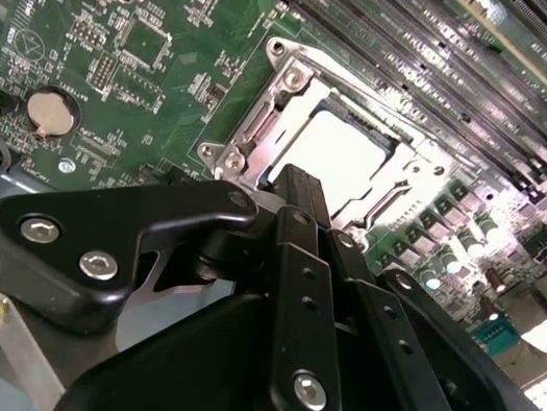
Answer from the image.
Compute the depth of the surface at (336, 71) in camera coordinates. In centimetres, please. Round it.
17 cm
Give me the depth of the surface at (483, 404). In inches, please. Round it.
3 in
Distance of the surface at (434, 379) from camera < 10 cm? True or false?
true
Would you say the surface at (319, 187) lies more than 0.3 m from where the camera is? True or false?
false
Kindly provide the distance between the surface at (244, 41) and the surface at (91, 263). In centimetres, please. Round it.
13 cm
